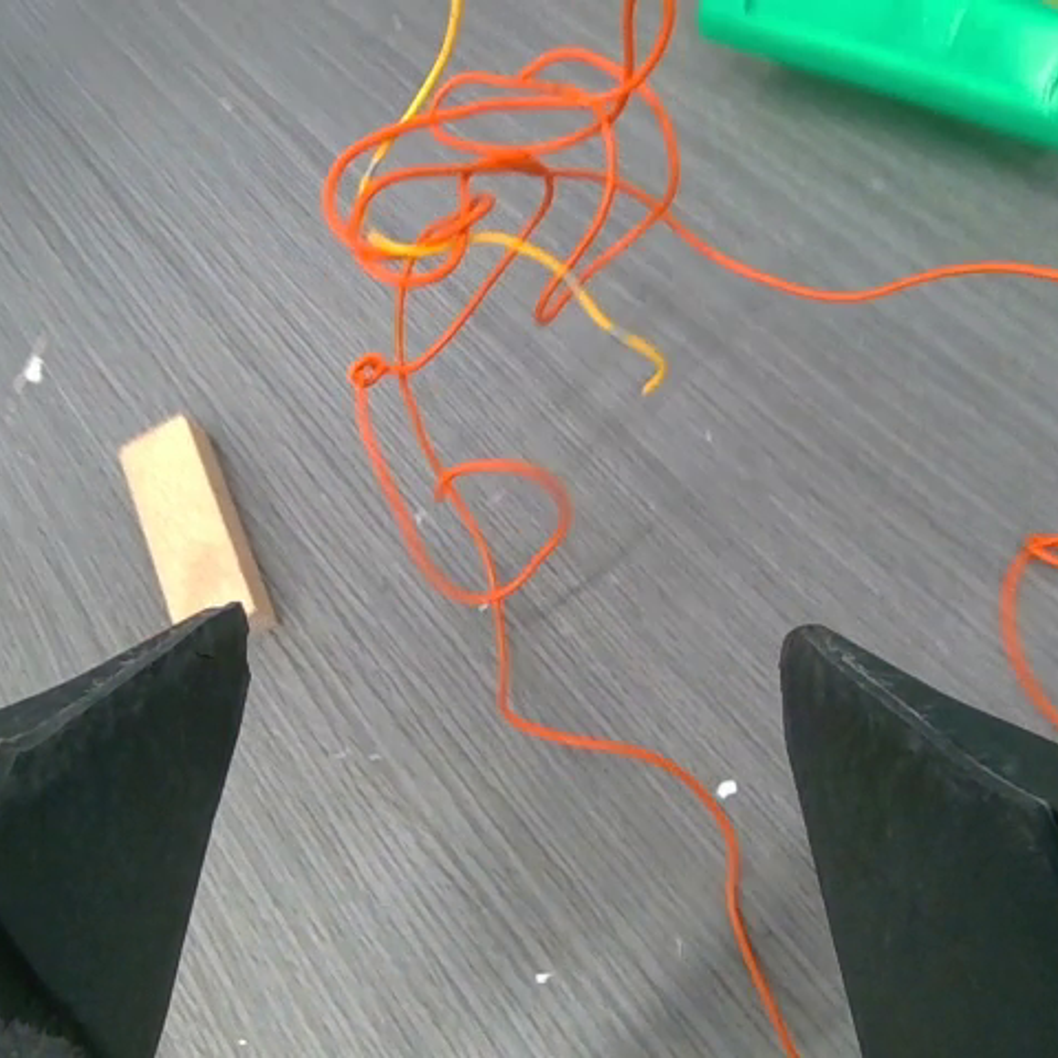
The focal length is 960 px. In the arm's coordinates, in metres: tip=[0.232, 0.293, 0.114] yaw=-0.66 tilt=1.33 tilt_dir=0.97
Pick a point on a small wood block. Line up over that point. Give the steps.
Small wood block: at (208, 571)
Where the gripper would land: (611, 767)
Gap right in the picture: about -0.112 m
Gap up in the picture: about 0.058 m
Picture right, in the arm's axes = (cos(yaw), sin(yaw)) = (cos(-0.66), sin(-0.66)) = (0.790, -0.613)
Picture up, in the arm's axes = (-sin(yaw), cos(yaw)) = (0.613, 0.790)
Move = gap right * picture right + gap up * picture up = -0.112 * (0.790, -0.613) + 0.058 * (0.613, 0.790) = (-0.053, 0.114) m
New position = tip + move = (0.232, 0.293) + (-0.053, 0.114) = (0.179, 0.407) m
Length of the move = sqrt((-0.053)^2 + 0.114^2) = 0.126 m
Lined up before moving (within 0.02 m)? 0.126 >= 0.02, so no
